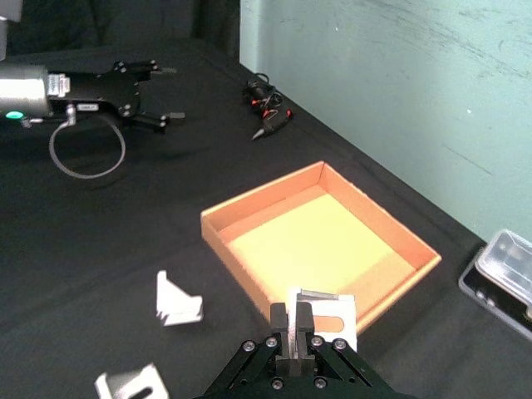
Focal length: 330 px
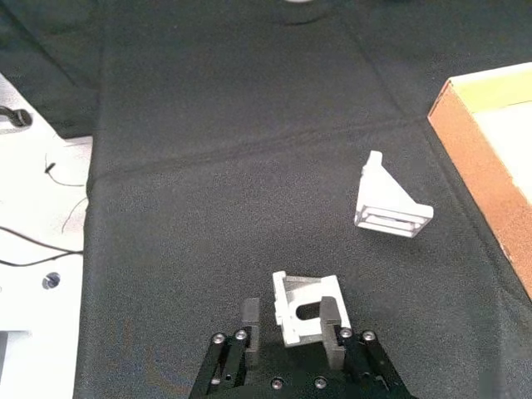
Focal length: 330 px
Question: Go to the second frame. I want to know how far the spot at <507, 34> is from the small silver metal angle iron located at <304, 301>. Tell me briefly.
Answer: Somewhere around 12.7 inches.

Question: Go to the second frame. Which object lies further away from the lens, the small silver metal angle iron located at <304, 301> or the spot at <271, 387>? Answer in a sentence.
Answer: The small silver metal angle iron located at <304, 301> sits farther back.

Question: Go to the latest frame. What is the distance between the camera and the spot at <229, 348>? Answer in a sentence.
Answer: Its depth is about 5.2 inches.

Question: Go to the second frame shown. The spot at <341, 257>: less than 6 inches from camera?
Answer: nope

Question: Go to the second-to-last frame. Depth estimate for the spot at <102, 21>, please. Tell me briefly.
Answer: 31.4 inches or so.

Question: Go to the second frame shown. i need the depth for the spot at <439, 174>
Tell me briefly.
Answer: Around 9.4 inches.

